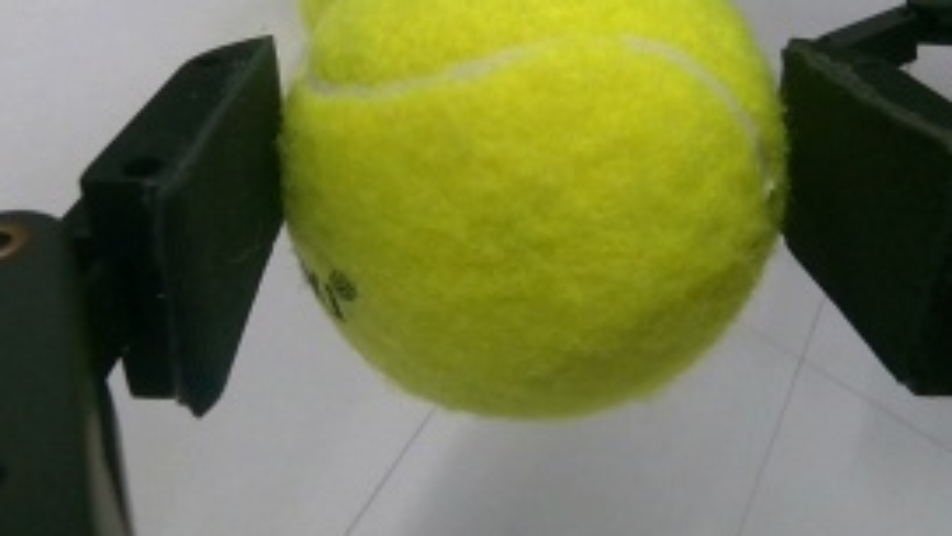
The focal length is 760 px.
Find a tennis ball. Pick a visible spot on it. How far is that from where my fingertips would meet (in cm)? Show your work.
Where the fingertips would meet: at (512, 124), depth ≈ 10.8 cm
Tennis ball: at (533, 148), depth ≈ 6.6 cm
Ahead = object depth − fingertip depth = 6.6 − 10.8 = -4.2 cm
Right of the fingertips ≈ 0.0 cm
Down from the fingertips ≈ 0.4 cm
Distance = √(ahead² + right² + down²) = √((-4.2)² + 0.0² + 0.4²) = 4.2 cm
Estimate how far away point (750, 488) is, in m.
0.226
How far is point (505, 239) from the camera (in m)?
0.067
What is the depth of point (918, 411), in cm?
25.1
